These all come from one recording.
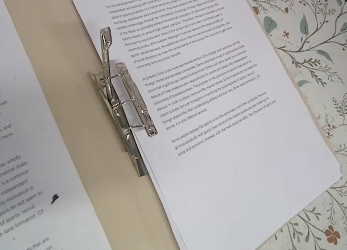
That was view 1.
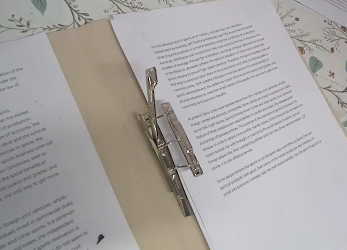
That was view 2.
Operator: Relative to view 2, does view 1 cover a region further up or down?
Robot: down
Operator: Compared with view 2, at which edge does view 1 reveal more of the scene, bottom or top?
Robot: bottom
